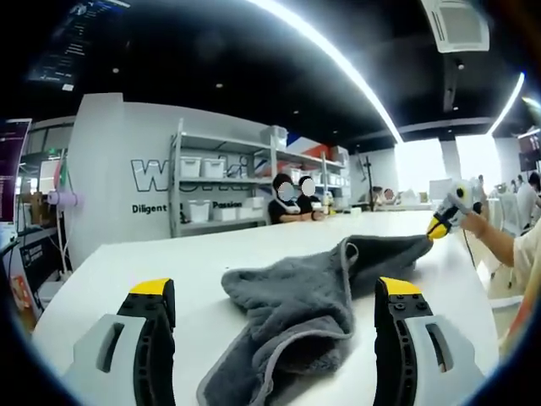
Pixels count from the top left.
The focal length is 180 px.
> whether pixel (265, 171) is farther from the viewer than the white worktop at (152, 258)
(Y/N)
Y
> please estimate depth for pixel (374, 79)
Use cm. Don't use digits.
two hundred sixteen centimetres
> Does pixel (251, 194) lie farther from the camera than the grey towel at (292, 309)? (Y/N)
Y
> From where this photo was taken, how far away is pixel (387, 150)? Use cm. Don't use digits.
four hundred eighty-seven centimetres
> What's the range from the camera to pixel (368, 141)? Use cm. Don't use digits.
four hundred eighty-eight centimetres
> What's the camera's distance to pixel (240, 179)? Use cm. Don't use digits.
two hundred thirty-six centimetres
> How far is pixel (387, 150) away from pixel (374, 79)? Use cm. Don't use digits.
three hundred forty centimetres
> Compute the depth of pixel (288, 90) in camera coordinates. Use cm. Don't use digits.
two hundred sixty centimetres
